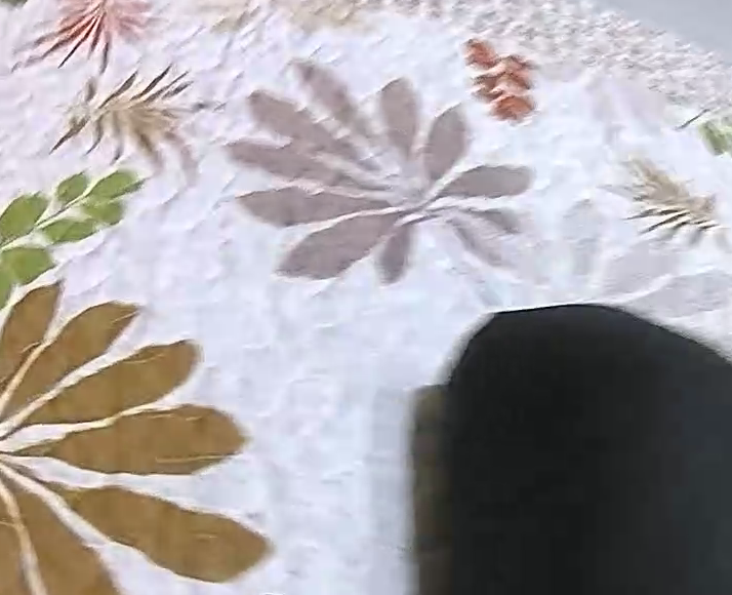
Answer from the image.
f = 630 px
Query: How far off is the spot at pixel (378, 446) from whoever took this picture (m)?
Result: 0.209
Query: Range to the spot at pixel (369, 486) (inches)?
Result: 7.8
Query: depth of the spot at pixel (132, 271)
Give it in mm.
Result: 241
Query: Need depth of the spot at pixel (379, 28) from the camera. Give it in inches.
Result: 17.3
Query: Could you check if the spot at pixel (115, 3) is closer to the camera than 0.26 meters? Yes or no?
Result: No.
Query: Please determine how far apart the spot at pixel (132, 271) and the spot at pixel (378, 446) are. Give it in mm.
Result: 121
